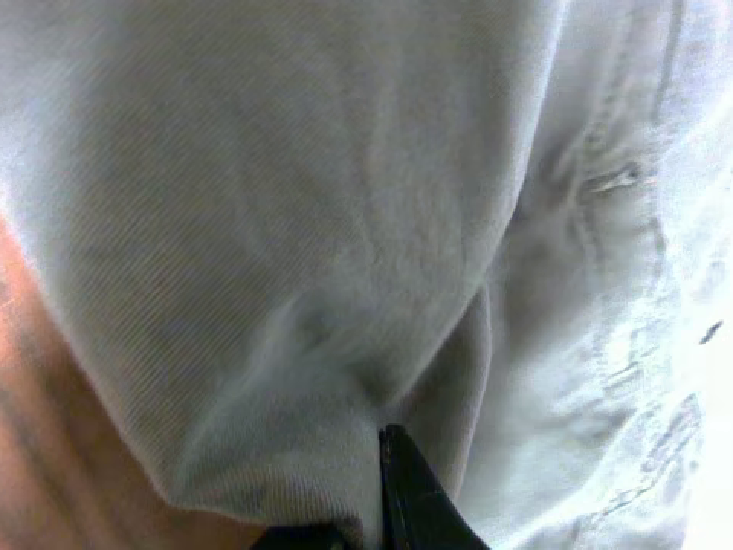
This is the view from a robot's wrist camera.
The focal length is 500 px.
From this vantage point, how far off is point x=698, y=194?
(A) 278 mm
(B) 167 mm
(B)
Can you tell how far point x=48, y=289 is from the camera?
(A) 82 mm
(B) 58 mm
(A)
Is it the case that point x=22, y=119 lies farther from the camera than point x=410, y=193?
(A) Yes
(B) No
(B)
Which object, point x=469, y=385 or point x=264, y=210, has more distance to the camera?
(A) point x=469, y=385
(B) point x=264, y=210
(A)
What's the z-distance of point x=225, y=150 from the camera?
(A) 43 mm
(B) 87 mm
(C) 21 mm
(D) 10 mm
(B)
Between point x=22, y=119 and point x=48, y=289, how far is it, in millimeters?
27 mm
